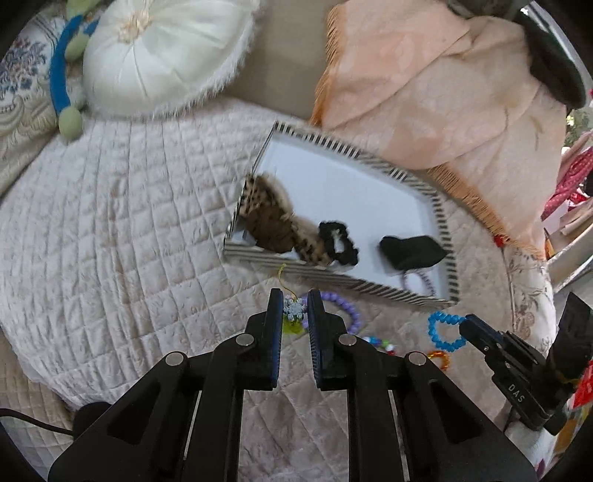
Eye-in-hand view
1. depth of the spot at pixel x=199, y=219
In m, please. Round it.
Maybe 0.25 m.
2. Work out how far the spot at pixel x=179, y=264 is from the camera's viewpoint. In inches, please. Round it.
The depth is 9 in.
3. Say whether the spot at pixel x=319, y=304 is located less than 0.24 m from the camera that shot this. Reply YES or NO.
YES
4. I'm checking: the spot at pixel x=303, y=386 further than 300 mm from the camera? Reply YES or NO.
NO
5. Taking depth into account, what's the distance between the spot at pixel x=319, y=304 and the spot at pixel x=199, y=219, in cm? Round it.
Just about 20 cm.
